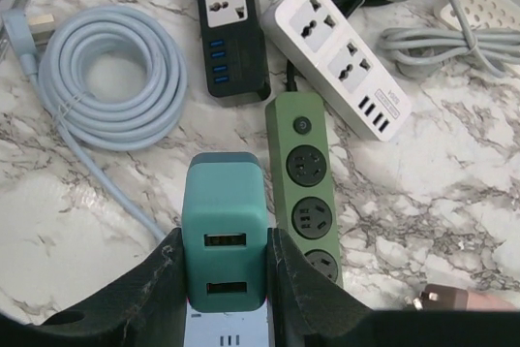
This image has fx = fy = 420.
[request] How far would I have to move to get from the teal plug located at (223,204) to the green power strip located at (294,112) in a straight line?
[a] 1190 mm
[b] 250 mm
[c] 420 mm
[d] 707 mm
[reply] [b] 250 mm
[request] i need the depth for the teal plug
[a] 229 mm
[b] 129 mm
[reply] [b] 129 mm
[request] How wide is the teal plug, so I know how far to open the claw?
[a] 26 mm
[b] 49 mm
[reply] [a] 26 mm
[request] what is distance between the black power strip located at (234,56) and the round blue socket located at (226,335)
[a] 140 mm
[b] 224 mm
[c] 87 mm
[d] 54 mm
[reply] [b] 224 mm
